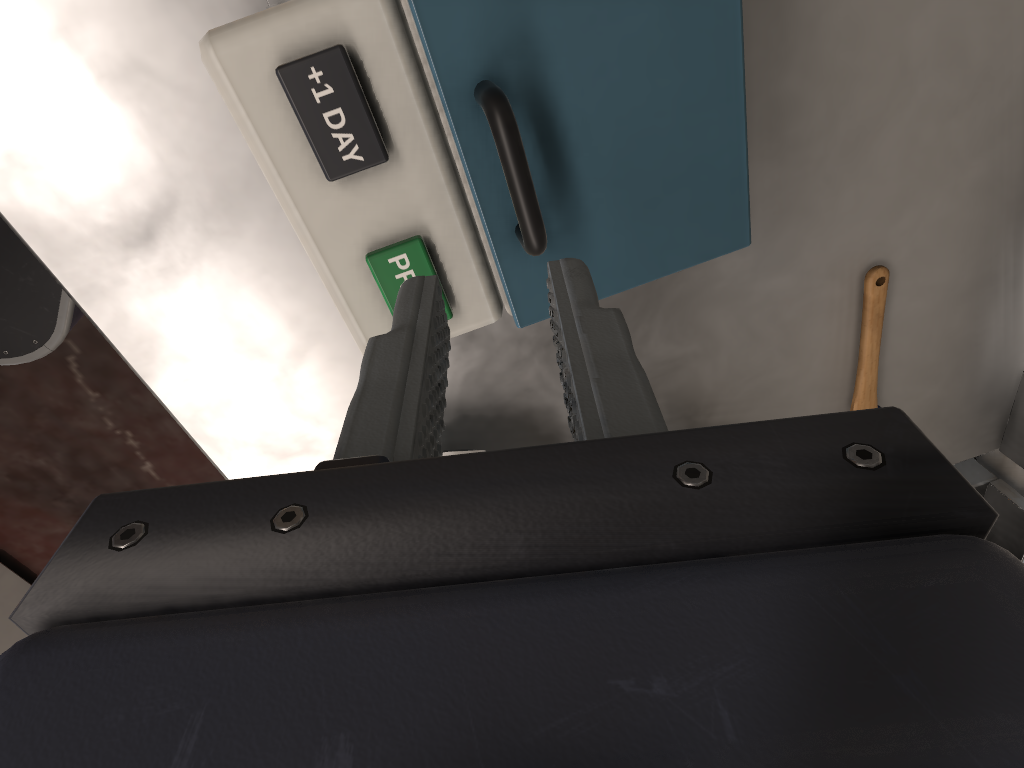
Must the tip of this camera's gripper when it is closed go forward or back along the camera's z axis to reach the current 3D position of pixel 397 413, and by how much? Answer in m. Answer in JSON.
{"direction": "back", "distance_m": 0.054}

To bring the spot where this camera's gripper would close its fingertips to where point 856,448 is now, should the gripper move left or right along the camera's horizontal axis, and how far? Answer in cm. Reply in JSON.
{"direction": "right", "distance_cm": 4.7}

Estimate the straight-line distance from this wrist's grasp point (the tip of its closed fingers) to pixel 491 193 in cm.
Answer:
11.3

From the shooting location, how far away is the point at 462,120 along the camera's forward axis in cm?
23.8

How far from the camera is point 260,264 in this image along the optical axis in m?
0.354

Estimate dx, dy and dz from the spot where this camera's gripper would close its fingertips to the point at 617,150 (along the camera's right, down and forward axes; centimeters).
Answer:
(5.1, -8.0, 9.5)

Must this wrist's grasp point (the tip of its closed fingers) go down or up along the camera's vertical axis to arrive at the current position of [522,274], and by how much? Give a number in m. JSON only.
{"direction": "up", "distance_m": 0.030}

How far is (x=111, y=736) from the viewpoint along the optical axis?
0.053 metres

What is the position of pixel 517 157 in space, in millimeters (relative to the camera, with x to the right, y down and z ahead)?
(2, -85, 219)

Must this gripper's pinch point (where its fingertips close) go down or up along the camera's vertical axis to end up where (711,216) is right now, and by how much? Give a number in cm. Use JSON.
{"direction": "up", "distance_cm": 5.8}

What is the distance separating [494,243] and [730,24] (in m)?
0.131

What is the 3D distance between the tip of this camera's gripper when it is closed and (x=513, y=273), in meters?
0.123

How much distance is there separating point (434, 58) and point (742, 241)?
172 mm

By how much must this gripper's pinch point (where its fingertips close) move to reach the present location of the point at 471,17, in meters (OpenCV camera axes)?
(-0.011, -0.114, 0.057)

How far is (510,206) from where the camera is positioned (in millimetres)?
262

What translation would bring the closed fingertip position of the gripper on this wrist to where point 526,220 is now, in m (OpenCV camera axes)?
(0.010, -0.042, 0.071)

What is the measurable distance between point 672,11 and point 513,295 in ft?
0.439

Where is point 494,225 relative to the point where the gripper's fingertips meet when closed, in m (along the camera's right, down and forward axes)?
(-0.004, -0.049, 0.104)

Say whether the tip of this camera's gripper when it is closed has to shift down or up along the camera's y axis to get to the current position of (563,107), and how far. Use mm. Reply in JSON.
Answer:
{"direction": "up", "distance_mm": 92}

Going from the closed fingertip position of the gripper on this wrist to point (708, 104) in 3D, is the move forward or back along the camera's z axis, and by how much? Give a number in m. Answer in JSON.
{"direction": "forward", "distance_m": 0.092}
